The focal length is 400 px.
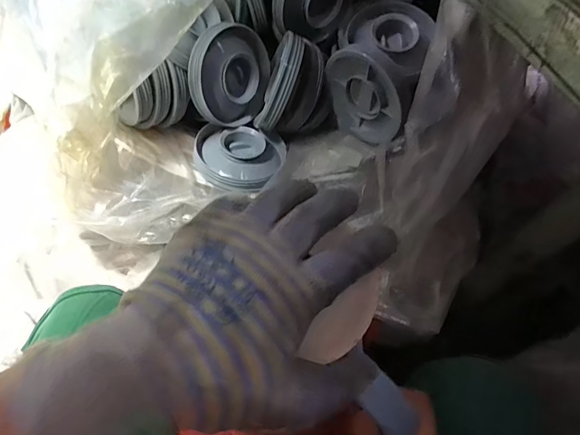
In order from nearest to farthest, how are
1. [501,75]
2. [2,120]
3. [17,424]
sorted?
[17,424]
[501,75]
[2,120]

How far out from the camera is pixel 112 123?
469 mm

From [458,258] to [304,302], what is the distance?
15.32 inches

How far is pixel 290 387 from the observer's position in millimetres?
177

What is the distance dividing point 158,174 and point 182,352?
16.25 inches

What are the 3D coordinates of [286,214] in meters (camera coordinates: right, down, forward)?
(-0.002, -0.002, 0.215)

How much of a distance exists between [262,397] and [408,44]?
55.1cm

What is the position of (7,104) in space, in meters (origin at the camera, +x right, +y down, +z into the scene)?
(-0.407, -0.162, 0.577)

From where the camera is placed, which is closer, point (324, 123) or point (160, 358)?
point (160, 358)

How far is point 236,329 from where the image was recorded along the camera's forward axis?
175 mm

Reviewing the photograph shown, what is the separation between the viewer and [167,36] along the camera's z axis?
0.46 meters

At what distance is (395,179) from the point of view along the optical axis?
0.50 meters

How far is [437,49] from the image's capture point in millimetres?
516

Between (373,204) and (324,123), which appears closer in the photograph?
(373,204)

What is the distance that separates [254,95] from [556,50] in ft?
1.31

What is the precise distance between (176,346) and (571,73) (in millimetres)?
329

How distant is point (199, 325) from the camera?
17.4 cm

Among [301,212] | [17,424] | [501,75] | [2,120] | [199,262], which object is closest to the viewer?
[17,424]

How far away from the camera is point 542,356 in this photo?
0.42m

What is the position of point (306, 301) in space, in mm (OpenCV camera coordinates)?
(8, 39, 188)

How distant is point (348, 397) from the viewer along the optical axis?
0.626ft

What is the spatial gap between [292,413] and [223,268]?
0.07m

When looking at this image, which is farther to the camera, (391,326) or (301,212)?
(391,326)
